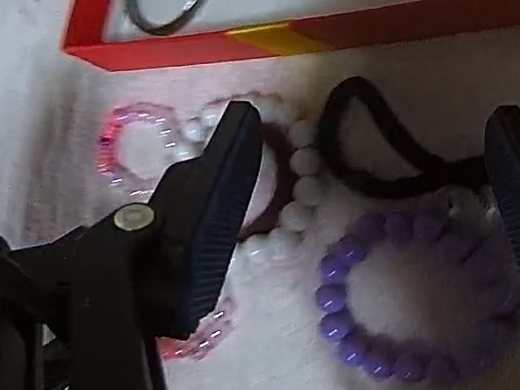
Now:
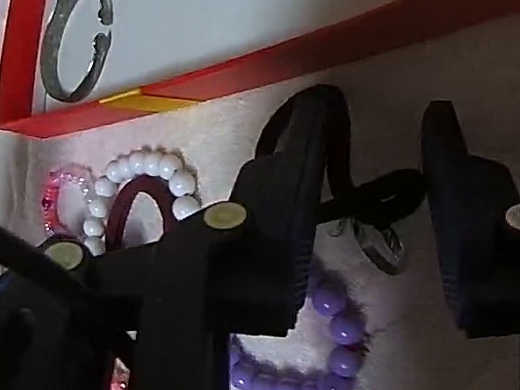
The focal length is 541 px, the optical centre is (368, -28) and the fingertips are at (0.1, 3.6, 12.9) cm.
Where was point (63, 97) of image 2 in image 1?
[150, 29]
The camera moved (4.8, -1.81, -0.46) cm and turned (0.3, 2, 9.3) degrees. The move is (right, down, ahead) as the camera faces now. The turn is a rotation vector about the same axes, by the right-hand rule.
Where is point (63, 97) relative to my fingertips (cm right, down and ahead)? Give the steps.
Match in image 1: (150, 29)
Lens distortion: too large to triangulate
Depth by eye ≈ 23.3 cm
Right of the camera ≈ -15.1 cm
Down from the camera ≈ 6.2 cm
Offset = (right, down, depth) - fingertips = (-15.1, 6.2, 23.3) - (0.1, 3.6, 12.9) = (-15.2, 2.6, 10.4) cm
Between the fingers? no
